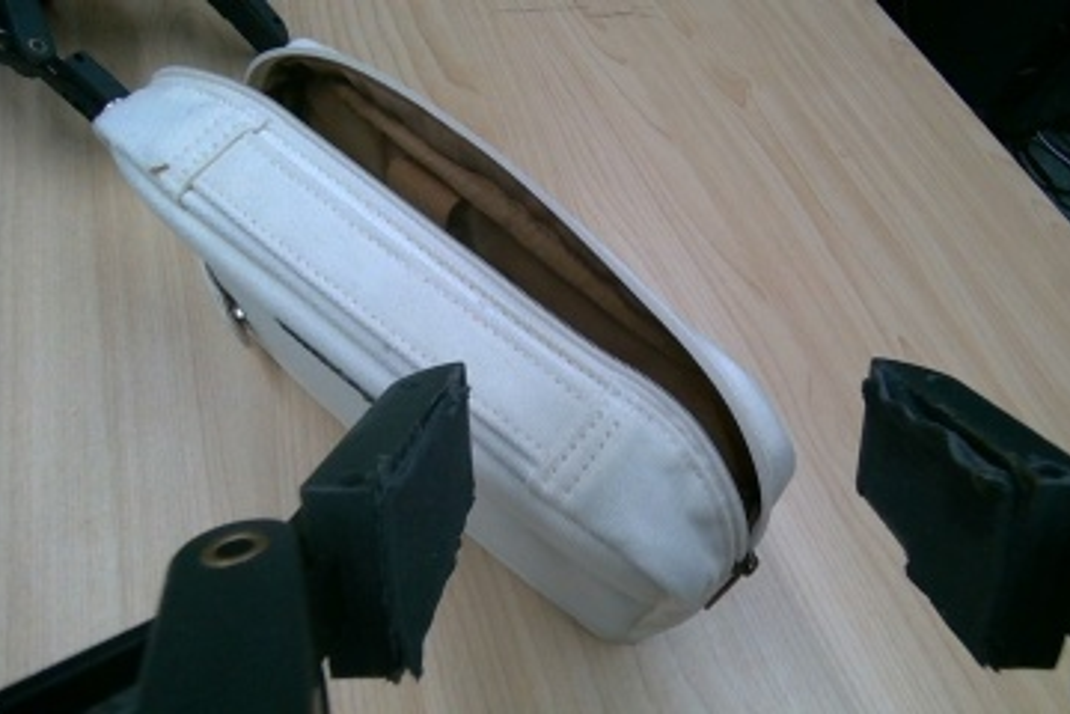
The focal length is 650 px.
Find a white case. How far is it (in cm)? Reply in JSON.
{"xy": [622, 438], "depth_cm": 14.7}
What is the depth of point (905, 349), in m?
0.32
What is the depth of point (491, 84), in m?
0.35
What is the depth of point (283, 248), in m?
0.16
